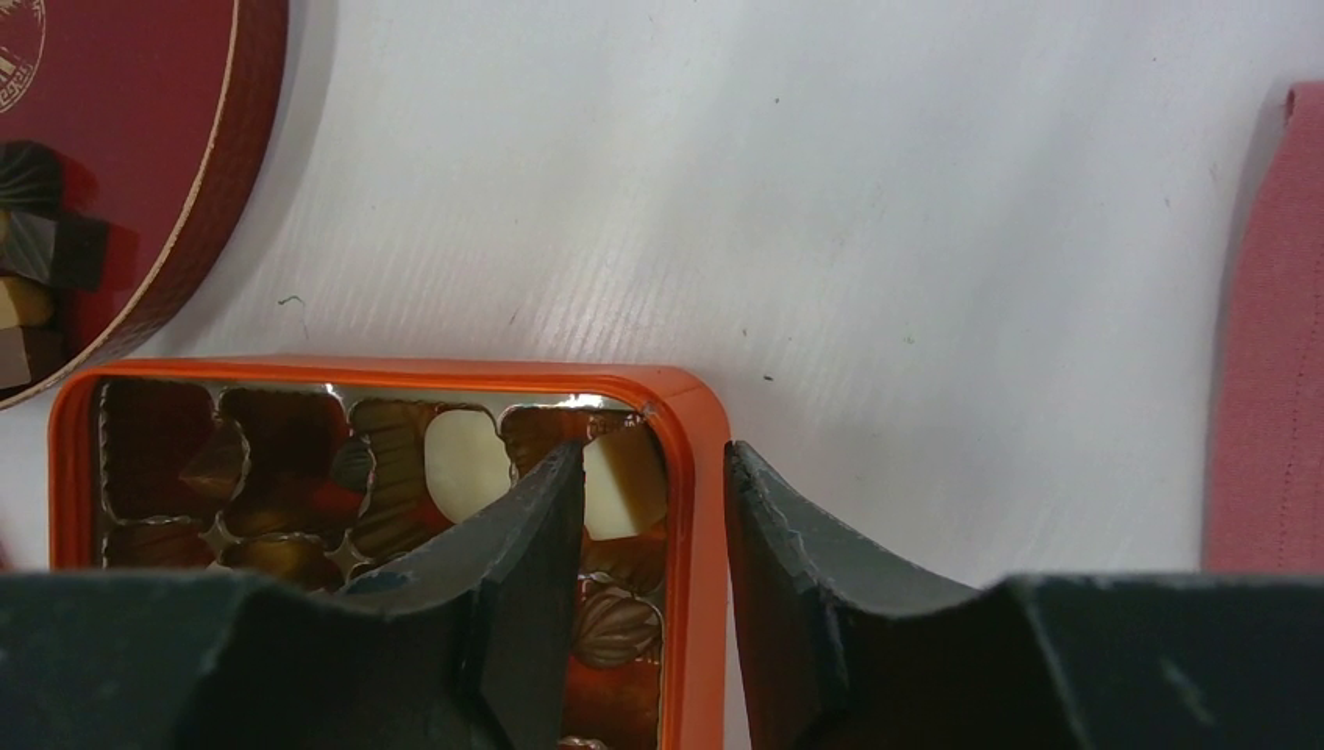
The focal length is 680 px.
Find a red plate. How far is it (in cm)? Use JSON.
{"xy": [139, 82], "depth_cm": 24.1}
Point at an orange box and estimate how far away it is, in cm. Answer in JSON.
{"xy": [659, 391], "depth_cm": 15.6}
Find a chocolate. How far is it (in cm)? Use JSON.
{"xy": [52, 249], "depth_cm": 23.6}
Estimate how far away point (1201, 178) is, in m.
0.162
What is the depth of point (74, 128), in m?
0.250
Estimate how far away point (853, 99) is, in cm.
18.2
